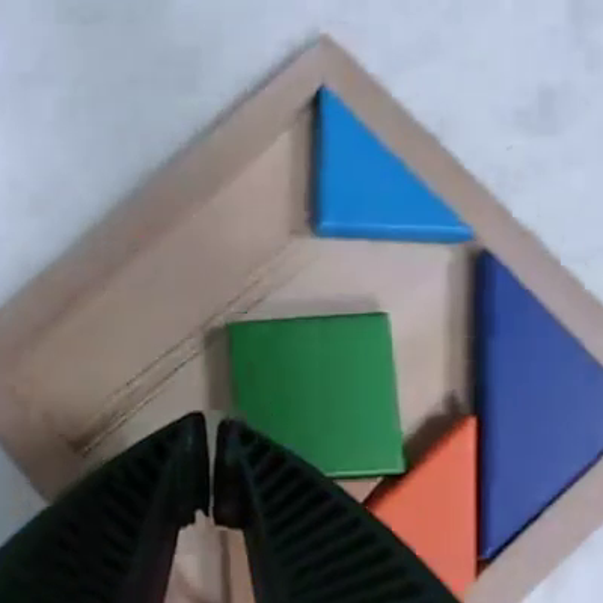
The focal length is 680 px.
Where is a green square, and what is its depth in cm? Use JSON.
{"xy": [312, 388], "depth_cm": 15.7}
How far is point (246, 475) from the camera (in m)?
0.115
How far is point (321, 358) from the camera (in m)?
0.158
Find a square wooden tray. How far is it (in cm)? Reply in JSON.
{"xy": [112, 255], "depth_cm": 17.2}
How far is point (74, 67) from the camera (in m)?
0.181
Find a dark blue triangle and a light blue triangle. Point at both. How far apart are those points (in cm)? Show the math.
Dark blue triangle: at (534, 401), depth ≈ 15.6 cm
Light blue triangle: at (370, 172), depth ≈ 16.7 cm
Gap across the image ≈ 6.6 cm
Depth gap = 16.7 - 15.6 = 1.1 cm
Distance = √(gap across the image² + depth gap²) = √(6.6² + 1.1²) = 6.7 cm
